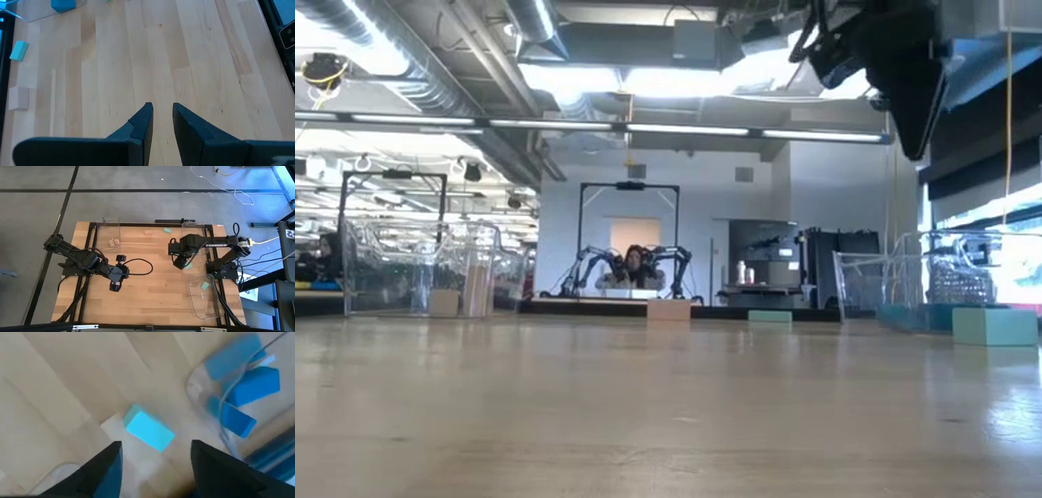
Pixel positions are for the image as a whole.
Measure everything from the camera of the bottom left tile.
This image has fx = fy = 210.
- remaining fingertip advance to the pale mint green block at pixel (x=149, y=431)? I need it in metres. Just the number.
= 0.135
